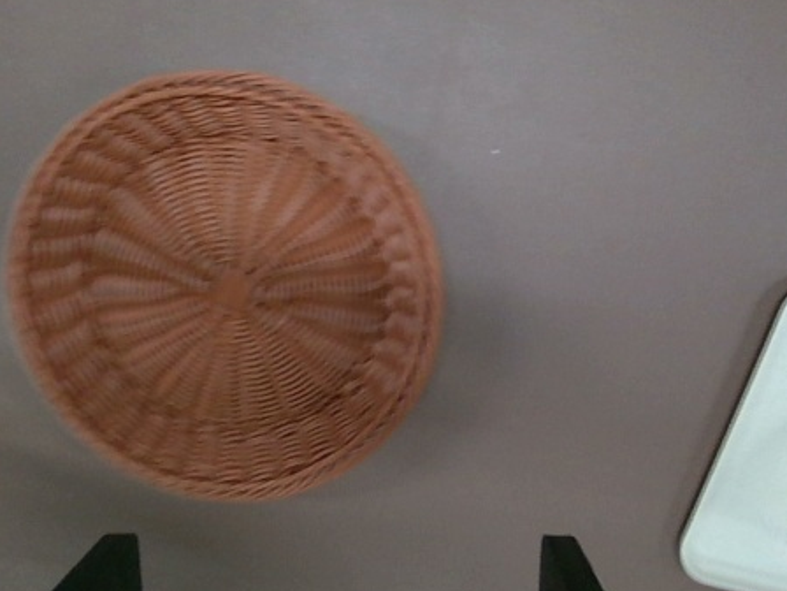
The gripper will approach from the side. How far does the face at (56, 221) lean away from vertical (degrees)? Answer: 33 degrees
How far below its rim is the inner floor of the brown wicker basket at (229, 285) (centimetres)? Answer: 4.2 centimeters
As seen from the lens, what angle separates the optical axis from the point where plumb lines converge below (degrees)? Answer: 11 degrees
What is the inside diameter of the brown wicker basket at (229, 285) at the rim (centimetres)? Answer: 27.4 centimeters
